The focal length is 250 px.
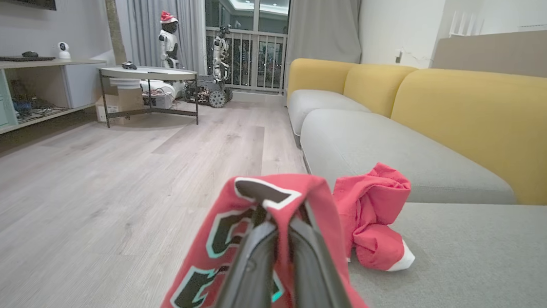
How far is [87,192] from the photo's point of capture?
48.86 inches

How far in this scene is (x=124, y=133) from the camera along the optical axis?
2.091 m

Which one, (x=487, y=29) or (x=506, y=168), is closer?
(x=506, y=168)

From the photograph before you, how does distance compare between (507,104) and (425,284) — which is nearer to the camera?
(425,284)

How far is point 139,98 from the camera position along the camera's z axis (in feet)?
7.928

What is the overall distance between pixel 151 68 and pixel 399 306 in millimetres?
2892

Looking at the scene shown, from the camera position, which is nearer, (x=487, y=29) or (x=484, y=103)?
(x=484, y=103)

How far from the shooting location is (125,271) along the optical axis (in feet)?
2.690

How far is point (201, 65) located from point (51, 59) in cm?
199.8

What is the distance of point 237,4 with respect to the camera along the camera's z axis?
3927 millimetres

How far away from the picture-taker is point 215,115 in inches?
114.46

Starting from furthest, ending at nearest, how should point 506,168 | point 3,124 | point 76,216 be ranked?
point 3,124
point 76,216
point 506,168

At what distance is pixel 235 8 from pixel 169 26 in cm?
129.0

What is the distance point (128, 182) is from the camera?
1.355 m

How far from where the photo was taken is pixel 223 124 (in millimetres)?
2579

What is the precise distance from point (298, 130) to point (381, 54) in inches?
62.58

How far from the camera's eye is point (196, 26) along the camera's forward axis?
3569 millimetres

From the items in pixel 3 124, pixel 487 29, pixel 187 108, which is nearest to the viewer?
pixel 3 124

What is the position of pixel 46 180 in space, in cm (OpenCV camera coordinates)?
(-114.5, 13.5, 131.0)

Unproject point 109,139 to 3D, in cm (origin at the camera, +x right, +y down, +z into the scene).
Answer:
(-122.7, -11.1, 194.4)

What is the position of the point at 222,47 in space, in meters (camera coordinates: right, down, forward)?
(-0.658, -1.388, 3.340)

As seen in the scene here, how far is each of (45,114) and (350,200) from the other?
2.248 m

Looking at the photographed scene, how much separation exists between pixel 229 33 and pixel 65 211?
313.9cm
